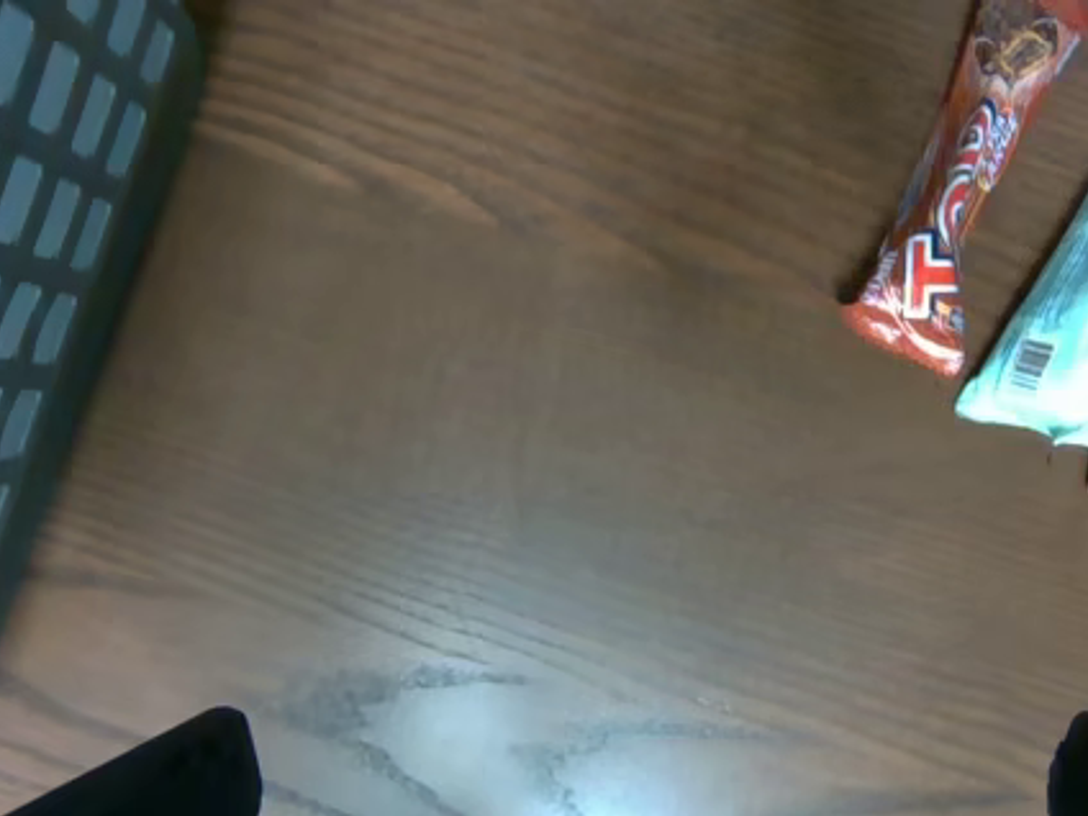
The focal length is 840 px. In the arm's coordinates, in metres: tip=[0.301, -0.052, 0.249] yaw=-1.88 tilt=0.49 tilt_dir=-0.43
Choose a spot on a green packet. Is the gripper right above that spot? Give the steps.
Green packet: at (1066, 383)
Going straight down, the gripper lands at: (612, 558)
Gap right in the picture ~ 0.180 m
Gap up in the picture ~ 0.074 m
Picture right, in the arm's axes = (cos(yaw), sin(yaw)) = (cos(-1.88), sin(-1.88)) = (-0.304, -0.953)
Picture up, in the arm's axes = (-sin(yaw), cos(yaw)) = (0.953, -0.304)
Move = gap right * picture right + gap up * picture up = 0.180 * (-0.304, -0.953) + 0.074 * (0.953, -0.304) = (0.016, -0.194) m
Target = tip + move = (0.301, -0.052) + (0.016, -0.194) = (0.317, -0.246) m
Distance to move = sqrt(0.016**2 + (-0.194)**2) = 0.195 m
Lined up (within 0.02 m)? 0.195 >= 0.02, so no
